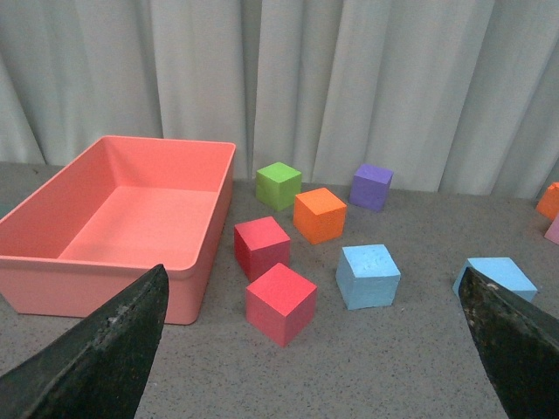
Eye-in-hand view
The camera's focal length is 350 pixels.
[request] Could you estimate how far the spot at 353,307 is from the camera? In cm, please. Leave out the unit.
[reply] 45.2
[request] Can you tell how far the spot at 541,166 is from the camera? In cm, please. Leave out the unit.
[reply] 69.3
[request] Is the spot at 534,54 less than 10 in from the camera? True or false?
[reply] False.
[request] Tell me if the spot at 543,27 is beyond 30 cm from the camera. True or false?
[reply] True.
